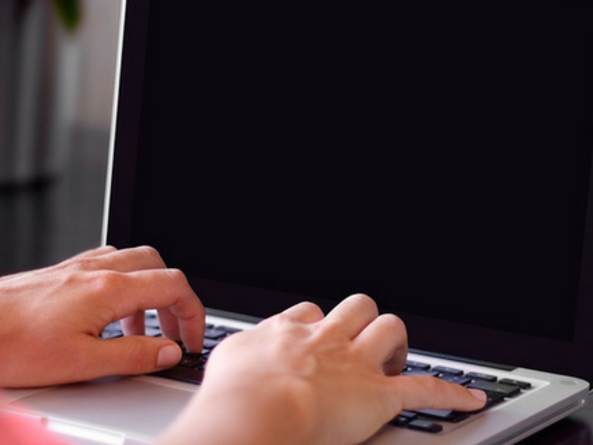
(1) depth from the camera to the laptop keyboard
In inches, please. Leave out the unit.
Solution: 38.0
